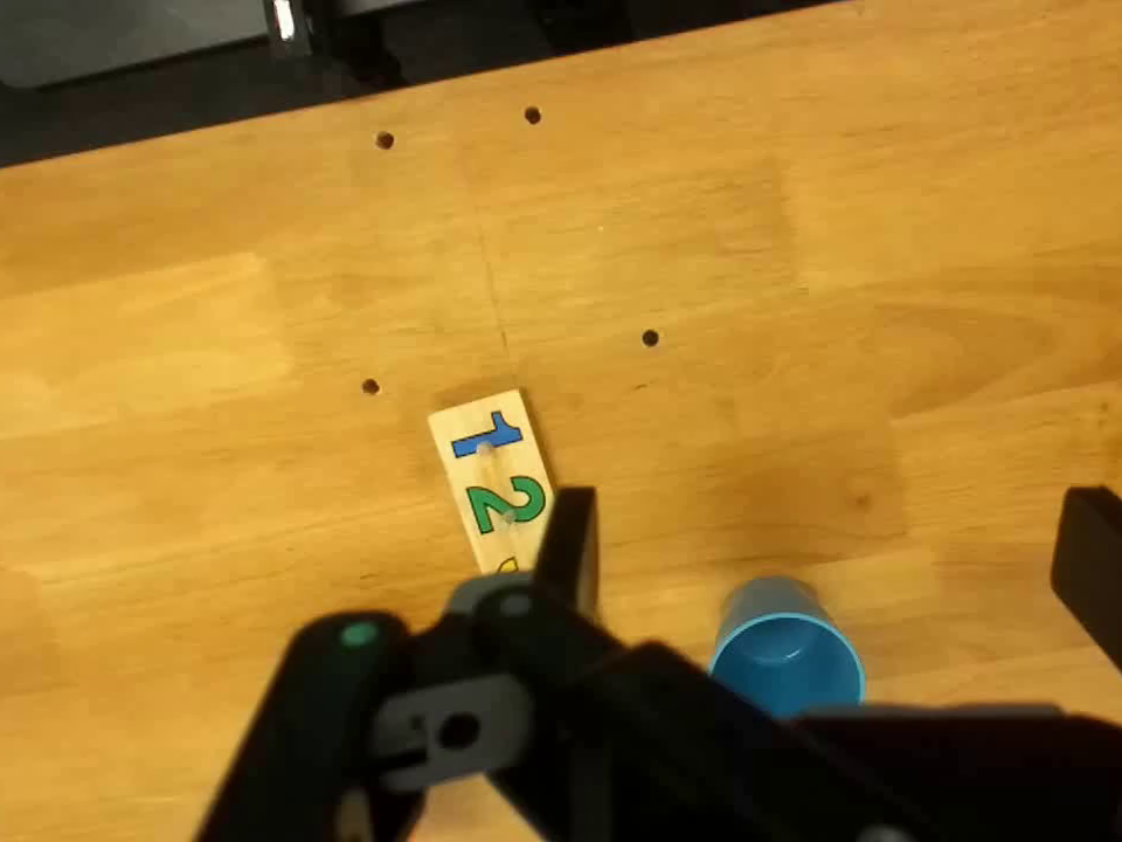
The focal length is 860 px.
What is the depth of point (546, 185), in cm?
45.6
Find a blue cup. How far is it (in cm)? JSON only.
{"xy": [784, 658], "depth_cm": 49.6}
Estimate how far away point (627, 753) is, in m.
0.087
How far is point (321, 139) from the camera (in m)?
0.456
